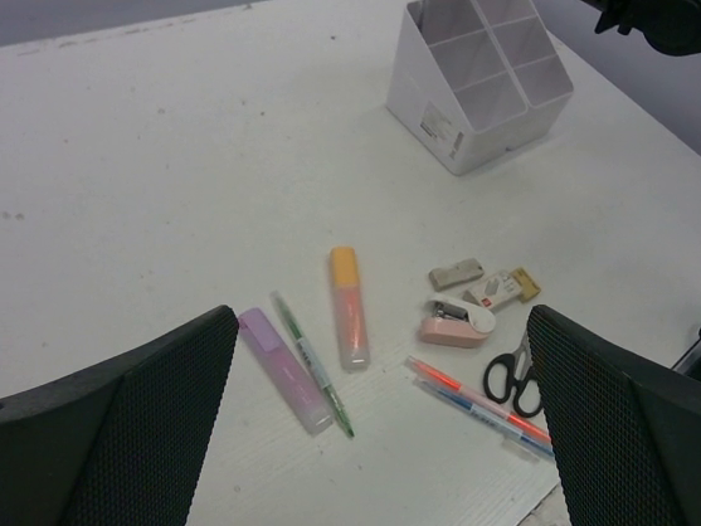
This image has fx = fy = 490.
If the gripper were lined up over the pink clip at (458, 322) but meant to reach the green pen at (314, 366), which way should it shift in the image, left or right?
left

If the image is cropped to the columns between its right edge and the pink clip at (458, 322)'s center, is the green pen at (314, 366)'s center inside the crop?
no

